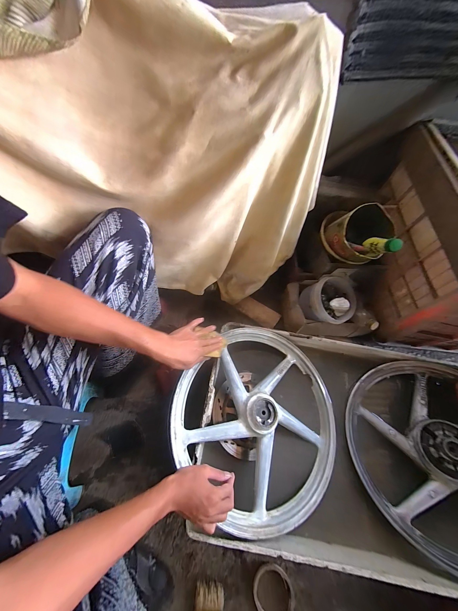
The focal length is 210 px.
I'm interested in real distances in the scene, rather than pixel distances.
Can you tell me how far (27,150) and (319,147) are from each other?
540 millimetres

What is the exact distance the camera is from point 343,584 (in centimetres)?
47.3

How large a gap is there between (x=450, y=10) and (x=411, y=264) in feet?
1.969

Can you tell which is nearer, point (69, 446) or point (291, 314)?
point (69, 446)

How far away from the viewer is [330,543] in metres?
0.468

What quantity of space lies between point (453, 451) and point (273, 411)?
429 millimetres

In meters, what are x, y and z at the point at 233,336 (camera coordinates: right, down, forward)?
(0.012, 0.087, 0.598)

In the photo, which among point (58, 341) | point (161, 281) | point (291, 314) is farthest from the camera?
point (291, 314)

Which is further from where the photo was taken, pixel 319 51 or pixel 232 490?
pixel 232 490

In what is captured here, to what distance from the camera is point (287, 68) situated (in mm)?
344

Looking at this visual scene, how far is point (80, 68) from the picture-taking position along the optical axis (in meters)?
0.358

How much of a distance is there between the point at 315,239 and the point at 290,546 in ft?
2.571

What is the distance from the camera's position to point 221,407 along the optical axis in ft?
1.872

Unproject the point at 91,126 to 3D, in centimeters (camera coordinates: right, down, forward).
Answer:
(-25.0, -32.6, 38.2)

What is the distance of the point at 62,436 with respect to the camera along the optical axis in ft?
1.315

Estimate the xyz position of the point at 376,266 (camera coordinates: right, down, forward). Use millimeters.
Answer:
(472, -126, 672)

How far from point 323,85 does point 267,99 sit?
106 millimetres

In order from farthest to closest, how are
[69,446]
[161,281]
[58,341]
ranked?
[161,281]
[69,446]
[58,341]

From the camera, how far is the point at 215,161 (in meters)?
0.410

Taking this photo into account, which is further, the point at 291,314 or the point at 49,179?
the point at 291,314

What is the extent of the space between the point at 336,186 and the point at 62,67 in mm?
696

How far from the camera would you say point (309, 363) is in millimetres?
645

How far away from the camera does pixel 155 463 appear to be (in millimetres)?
569
